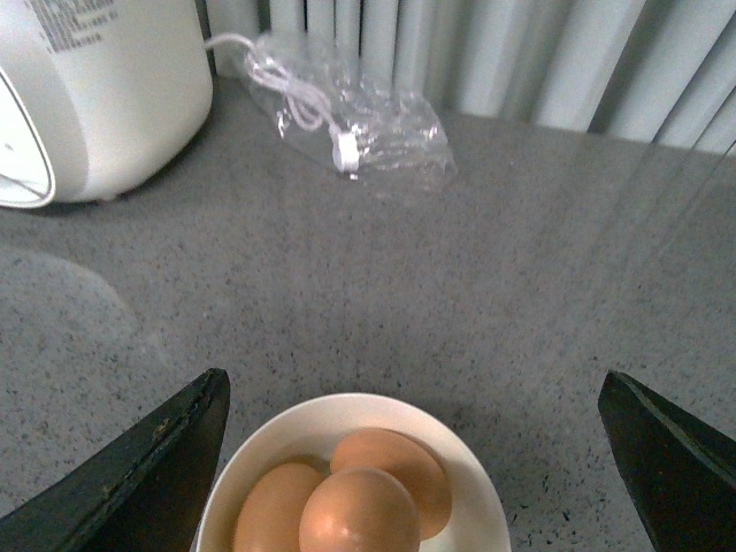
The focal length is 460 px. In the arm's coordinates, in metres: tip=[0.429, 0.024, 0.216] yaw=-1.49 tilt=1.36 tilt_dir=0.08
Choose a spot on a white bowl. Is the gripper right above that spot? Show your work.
White bowl: pixel (313, 426)
Going straight down, the gripper lands at: (382, 515)
Gap right in the image ≈ -0.029 m
Gap up in the image ≈ 0.050 m
Image right, in the arm's axes = (cos(yaw), sin(yaw)) = (cos(-1.49), sin(-1.49)) = (0.081, -0.997)
Image up, in the arm's axes = (-sin(yaw), cos(yaw)) = (0.997, 0.081)
Move = gap right × image right + gap up × image up = -0.029 × (0.081, -0.997) + 0.050 × (0.997, 0.081) = (0.048, 0.033) m
Goal = tip + move = (0.429, 0.024) + (0.048, 0.033) = (0.477, 0.057) m
Length of the move = √(0.048² + 0.033²) = 0.058 m
Lined up (within 0.02 m)? 0.058 ≥ 0.02, so no
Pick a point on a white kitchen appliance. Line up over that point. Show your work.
White kitchen appliance: pixel (106, 81)
Going straight down, the gripper lands at: (382, 515)
Gap right in the image ≈ -0.175 m
Gap up in the image ≈ 0.237 m
Image right, in the arm's axes = (cos(yaw), sin(yaw)) = (cos(-1.49), sin(-1.49)) = (0.081, -0.997)
Image up, in the arm's axes = (-sin(yaw), cos(yaw)) = (0.997, 0.081)
Move = gap right × image right + gap up × image up = -0.175 × (0.081, -0.997) + 0.237 × (0.997, 0.081) = (0.222, 0.194) m
Goal = tip + move = (0.429, 0.024) + (0.222, 0.194) = (0.651, 0.218) m
Length of the move = √(0.222² + 0.194²) = 0.295 m
Lined up to begin with (within 0.02 m)? 0.295 ≥ 0.02, so no
